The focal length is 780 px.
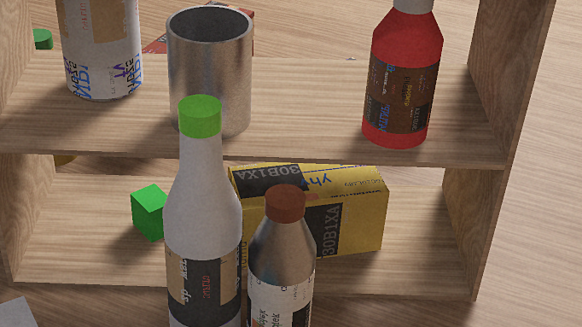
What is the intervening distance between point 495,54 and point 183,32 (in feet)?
0.86

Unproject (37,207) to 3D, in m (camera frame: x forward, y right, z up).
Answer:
(0.768, -0.251, -0.043)

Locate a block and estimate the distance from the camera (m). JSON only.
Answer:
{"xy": [148, 211], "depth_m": 0.729}

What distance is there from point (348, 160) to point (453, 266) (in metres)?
0.19

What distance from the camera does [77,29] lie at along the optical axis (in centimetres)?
62.8

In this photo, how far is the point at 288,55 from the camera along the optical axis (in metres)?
1.07

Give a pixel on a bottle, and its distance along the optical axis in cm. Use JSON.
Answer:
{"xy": [280, 281], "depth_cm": 58.2}

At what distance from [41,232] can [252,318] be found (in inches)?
10.09

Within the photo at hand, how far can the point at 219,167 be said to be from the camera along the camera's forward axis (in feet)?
1.82

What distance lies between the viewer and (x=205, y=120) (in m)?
0.52

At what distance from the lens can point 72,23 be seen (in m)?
0.63

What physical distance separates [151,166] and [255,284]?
11.96 inches

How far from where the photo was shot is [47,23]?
112.1 cm

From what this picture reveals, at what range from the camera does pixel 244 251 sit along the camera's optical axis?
2.340ft

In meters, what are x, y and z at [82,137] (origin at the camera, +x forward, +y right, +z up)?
(0.629, -0.169, 0.021)

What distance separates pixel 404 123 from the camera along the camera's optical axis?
0.62m
